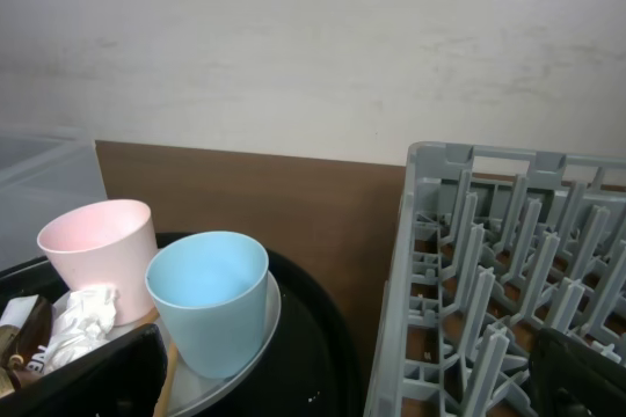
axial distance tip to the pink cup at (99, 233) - 8.0 inches
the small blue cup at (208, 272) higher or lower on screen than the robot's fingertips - higher
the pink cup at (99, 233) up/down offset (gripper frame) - 3.1 inches down
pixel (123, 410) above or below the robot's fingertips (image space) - below
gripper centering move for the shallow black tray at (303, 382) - 1.1 inches left / 6.1 inches down
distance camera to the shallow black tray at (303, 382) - 10.6 inches
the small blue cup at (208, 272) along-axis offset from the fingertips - 6.3 inches
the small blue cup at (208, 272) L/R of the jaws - left
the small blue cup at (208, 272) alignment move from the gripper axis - 3.9 inches left / 3.5 inches down
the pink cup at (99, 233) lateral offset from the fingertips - 8.1 inches left
